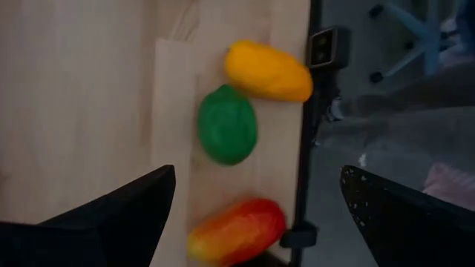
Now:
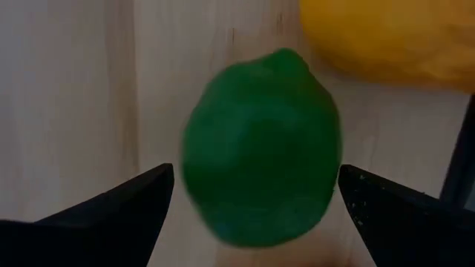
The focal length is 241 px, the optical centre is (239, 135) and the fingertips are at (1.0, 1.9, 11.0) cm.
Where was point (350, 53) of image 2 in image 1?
[246, 85]
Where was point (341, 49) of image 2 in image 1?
[243, 84]
